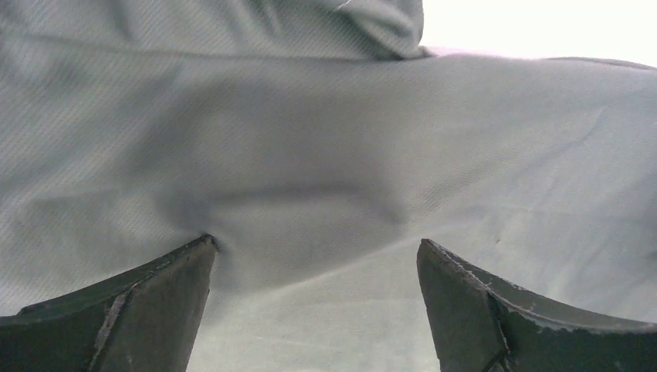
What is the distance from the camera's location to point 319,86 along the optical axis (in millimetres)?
124

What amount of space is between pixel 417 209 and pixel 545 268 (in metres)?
0.12

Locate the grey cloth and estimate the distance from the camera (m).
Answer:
(310,179), 0.143 m

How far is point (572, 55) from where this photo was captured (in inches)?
5.59

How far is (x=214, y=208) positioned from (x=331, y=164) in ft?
0.17

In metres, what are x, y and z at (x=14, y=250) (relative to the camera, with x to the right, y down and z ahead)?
(-0.124, 0.024, 0.128)

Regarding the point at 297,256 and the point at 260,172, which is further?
the point at 297,256

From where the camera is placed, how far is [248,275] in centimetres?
16.1

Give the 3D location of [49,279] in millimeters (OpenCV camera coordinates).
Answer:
(-119, 38, 138)

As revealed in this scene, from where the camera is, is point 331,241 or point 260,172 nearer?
point 260,172

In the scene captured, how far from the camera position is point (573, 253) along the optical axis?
0.723ft

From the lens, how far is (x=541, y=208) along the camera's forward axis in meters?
0.19

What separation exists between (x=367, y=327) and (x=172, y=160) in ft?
0.50

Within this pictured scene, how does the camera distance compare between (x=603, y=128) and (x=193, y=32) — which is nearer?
(x=193, y=32)

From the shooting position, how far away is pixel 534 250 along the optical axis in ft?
0.68

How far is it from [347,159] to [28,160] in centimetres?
11.5

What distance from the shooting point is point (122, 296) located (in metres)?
0.08

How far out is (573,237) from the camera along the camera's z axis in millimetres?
211
